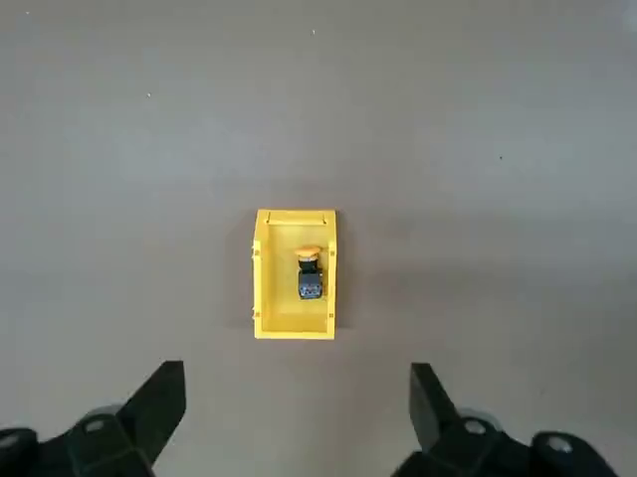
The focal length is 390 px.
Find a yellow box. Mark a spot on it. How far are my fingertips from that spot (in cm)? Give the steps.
Where the fingertips would meet: at (299, 369), depth ~ 15.6 cm
Yellow box: at (284, 317), depth ~ 60.5 cm
Forward = object depth - fingertip depth = 60.5 - 15.6 = 44.9 cm
Right of the fingertips ~ -4.8 cm
Down from the fingertips ~ 6.4 cm
Total distance = sqrt(forward**2 + right**2 + down**2) = sqrt(44.9**2 + (-4.8)**2 + 6.4**2) = 45.6 cm
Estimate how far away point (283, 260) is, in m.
0.60
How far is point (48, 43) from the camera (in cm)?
54.8
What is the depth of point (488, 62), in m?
0.56
